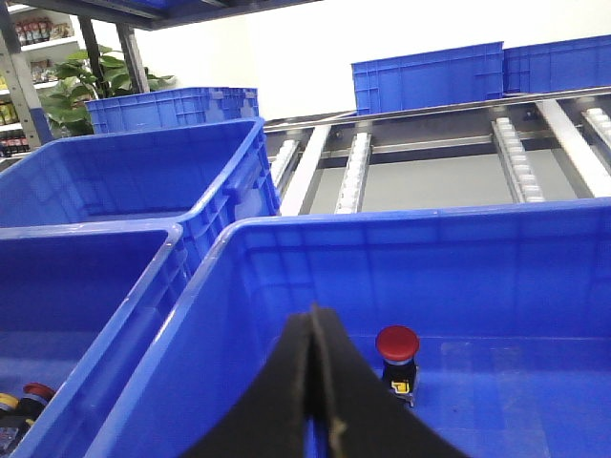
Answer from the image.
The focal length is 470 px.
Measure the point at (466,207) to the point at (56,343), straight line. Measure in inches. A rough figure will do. 21 in
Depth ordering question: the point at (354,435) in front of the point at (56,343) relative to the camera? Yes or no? Yes
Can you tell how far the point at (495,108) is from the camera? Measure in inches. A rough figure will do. 41 in
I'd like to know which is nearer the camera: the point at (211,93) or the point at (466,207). The point at (466,207)
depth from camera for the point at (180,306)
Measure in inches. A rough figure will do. 15 in
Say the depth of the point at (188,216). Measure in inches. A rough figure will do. 21 in
